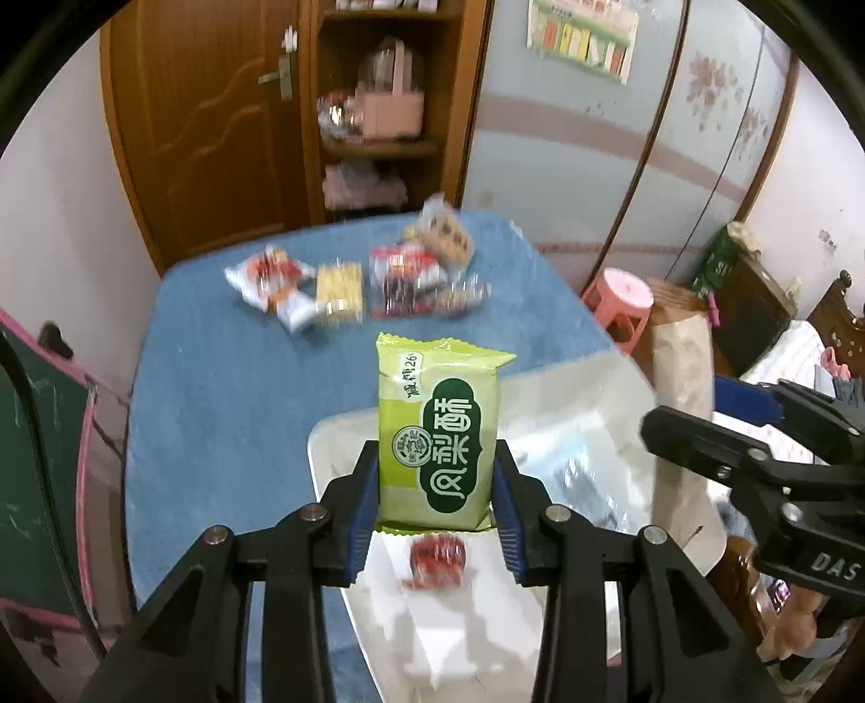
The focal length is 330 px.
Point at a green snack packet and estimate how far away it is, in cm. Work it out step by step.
Pixel: (441, 438)
Endpoints: (430, 527), (445, 338)
Size in the image = √((445 - 430)² + (527 - 338)²) = 190 px
Real size ≈ 6.6 cm
Distance = focal length · real size / size in the image = 330 · 6.6 / 190 = 11.5 cm
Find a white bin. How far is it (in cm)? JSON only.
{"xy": [335, 438], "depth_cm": 27.1}
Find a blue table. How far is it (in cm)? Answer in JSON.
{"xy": [217, 390], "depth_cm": 33.6}
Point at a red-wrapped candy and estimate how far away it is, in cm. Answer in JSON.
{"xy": [437, 557], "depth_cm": 23.6}
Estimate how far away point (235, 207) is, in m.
1.188
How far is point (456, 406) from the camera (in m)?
0.113
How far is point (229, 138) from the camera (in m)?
0.922
